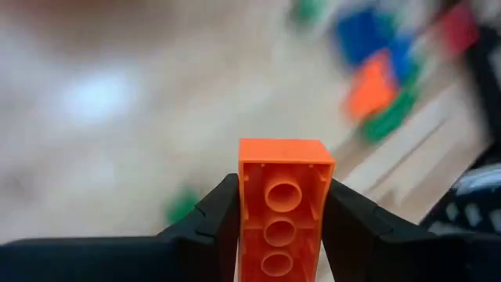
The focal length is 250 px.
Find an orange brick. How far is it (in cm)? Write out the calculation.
Location: (286, 211)
Edge pixels: (240, 210), (322, 210)
Apparent span = 322 - 240 = 82 px
Physical span ≈ 2.9 cm
Distance from the camera = focal length * physical span / apparent span = 250 * 2.9 / 82 = 8.8 cm
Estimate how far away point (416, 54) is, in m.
0.374
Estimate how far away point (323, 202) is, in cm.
8.8
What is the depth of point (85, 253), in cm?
3.5
